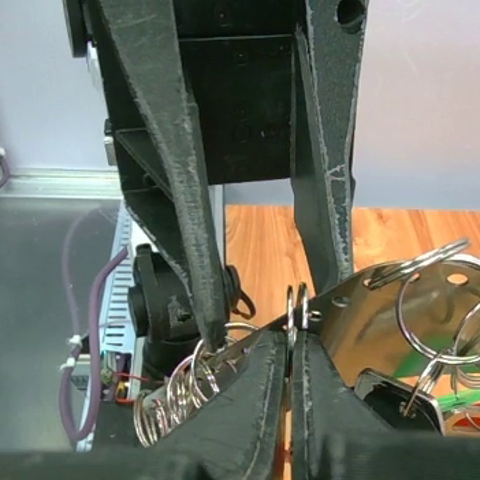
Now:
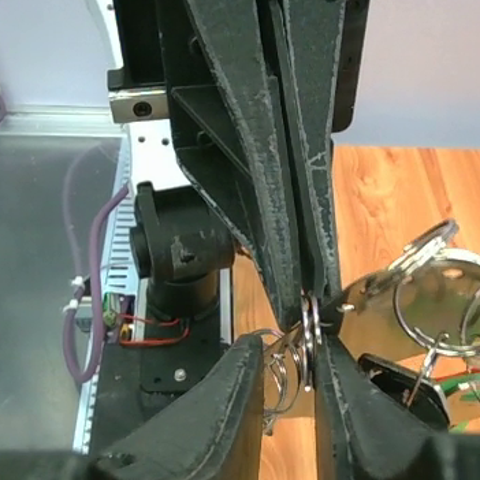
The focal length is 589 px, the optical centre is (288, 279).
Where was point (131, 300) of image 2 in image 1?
[128, 358]
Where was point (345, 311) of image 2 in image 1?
moved
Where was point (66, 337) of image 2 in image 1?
[62, 394]
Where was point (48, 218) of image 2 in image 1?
[47, 277]
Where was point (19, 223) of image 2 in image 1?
[19, 282]
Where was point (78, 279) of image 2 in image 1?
[76, 337]
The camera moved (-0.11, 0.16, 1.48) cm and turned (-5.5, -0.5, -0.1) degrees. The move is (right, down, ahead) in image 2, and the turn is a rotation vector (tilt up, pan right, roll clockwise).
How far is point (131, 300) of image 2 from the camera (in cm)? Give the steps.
In image 1: (128, 358)
Lens distortion: small
Corrected for the turn = (128, 358) rotated by (5.5, 0.5, 0.1) degrees = (135, 301)
Disparity in x = 135 - 131 = 4 px, too small to triangulate
Estimated depth ≈ 57.1 cm
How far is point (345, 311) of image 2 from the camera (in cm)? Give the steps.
In image 1: it moved, so can't triangulate
Estimated depth ≈ 13.4 cm
